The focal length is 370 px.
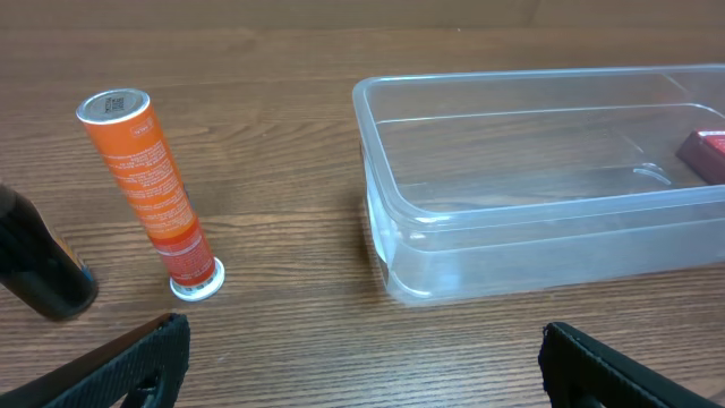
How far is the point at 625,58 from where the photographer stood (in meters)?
0.536

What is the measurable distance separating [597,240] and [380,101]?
0.162m

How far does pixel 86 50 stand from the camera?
1.525ft

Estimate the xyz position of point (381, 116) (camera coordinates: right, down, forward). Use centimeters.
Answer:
(1.2, -6.3, 26.2)

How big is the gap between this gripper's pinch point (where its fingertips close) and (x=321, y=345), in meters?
0.140

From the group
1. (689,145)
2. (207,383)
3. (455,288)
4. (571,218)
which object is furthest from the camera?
(689,145)

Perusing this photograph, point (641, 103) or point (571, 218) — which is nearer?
point (571, 218)

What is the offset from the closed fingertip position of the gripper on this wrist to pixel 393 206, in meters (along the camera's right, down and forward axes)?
(0.015, -0.033, 0.080)

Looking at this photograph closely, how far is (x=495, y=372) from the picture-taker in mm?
217

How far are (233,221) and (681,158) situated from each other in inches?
15.81

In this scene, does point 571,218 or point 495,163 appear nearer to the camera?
point 571,218

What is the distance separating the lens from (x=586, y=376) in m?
0.076

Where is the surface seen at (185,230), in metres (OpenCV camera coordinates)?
(-0.096, 0.014, 0.197)

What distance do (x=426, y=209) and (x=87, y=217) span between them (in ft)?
0.870

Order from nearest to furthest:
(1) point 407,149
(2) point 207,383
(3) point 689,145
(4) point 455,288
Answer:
(2) point 207,383 → (4) point 455,288 → (1) point 407,149 → (3) point 689,145

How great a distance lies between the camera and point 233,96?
40.6 centimetres

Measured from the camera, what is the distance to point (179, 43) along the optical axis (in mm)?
492

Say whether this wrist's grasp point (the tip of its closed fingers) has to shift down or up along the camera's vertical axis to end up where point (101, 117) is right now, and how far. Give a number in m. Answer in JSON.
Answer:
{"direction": "up", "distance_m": 0.069}

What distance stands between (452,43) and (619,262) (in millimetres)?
401

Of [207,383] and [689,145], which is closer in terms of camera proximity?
[207,383]

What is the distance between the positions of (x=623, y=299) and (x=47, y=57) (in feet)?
2.142

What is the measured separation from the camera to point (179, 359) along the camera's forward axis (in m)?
0.091

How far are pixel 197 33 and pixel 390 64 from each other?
279mm

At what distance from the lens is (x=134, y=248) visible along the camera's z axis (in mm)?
263

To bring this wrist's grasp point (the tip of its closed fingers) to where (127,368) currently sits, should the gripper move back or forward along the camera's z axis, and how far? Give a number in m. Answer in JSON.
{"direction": "back", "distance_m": 0.024}

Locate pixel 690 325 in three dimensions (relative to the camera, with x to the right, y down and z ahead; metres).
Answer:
(0.218, 0.081, 0.244)

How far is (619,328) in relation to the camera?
24.0cm
